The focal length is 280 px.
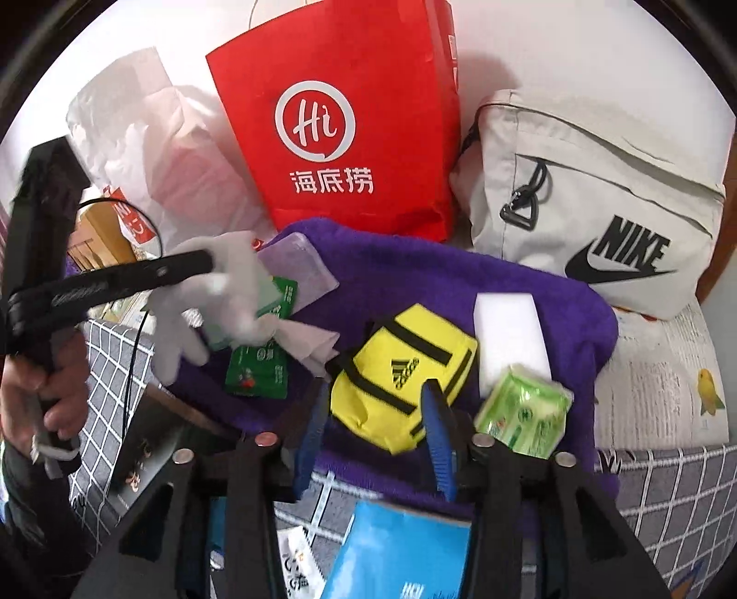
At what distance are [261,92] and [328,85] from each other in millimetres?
75

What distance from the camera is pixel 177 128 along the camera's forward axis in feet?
0.732

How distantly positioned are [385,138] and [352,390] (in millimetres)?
204

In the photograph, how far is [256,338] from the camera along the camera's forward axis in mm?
165

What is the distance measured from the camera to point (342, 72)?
0.165 m

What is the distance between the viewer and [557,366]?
0.611ft

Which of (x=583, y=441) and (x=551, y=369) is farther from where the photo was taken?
(x=551, y=369)

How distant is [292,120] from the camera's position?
214 millimetres

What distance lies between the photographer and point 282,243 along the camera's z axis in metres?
0.298

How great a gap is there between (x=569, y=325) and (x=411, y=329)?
0.446 ft

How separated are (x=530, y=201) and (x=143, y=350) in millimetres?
439

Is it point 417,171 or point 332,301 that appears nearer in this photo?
point 417,171

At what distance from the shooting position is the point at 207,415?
171mm

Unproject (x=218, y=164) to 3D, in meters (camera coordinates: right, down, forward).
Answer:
(-0.199, -0.191, 0.286)

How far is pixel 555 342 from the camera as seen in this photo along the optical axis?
197mm

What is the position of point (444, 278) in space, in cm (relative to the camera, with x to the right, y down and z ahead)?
(6.7, -3.4, 26.5)

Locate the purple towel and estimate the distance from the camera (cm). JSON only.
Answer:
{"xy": [461, 286], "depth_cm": 25.7}

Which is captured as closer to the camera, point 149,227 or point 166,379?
point 166,379
